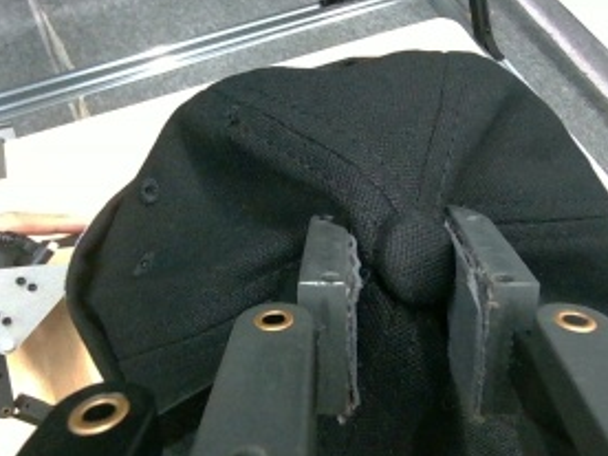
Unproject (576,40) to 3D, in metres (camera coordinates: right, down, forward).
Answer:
(0.868, -0.600, 1.422)

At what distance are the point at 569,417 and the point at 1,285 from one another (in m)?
0.30

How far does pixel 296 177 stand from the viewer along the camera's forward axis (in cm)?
10.6

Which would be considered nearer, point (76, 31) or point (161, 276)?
point (161, 276)

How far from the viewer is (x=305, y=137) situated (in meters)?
0.11

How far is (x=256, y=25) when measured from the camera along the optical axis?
139.1 centimetres

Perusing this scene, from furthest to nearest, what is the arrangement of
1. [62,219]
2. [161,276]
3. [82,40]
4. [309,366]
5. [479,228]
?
[82,40], [62,219], [161,276], [479,228], [309,366]

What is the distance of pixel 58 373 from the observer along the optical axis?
0.38 m

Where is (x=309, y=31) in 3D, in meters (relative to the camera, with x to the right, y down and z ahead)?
(0.018, -0.581, 1.404)

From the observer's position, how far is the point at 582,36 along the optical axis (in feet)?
4.57

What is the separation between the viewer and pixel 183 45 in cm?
134.9

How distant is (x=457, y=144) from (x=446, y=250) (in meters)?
0.03

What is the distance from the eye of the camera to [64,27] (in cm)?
137.9

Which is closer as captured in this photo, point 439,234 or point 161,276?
point 439,234

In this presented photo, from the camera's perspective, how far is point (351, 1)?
1.45 m

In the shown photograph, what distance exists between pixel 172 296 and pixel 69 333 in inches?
12.29

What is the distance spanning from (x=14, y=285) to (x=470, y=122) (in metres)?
0.27

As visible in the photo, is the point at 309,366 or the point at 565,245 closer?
the point at 309,366

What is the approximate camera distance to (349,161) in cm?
10.2

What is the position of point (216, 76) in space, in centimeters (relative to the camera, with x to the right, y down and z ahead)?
(-23.3, -41.4, 132.1)

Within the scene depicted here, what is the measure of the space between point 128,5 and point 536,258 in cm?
157.7

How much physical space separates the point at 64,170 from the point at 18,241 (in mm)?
179

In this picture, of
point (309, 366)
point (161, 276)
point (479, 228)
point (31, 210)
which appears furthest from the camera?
point (31, 210)
